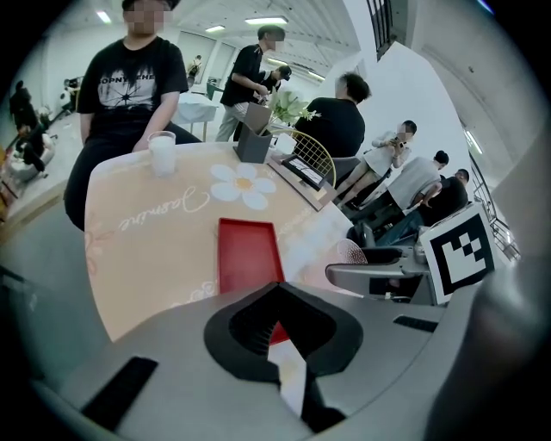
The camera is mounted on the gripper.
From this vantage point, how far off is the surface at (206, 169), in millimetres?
280
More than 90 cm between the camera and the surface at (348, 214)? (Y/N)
Y
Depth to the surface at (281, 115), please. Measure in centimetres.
35.9
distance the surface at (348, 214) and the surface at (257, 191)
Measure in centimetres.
209.1
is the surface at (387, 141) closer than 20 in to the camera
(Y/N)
N
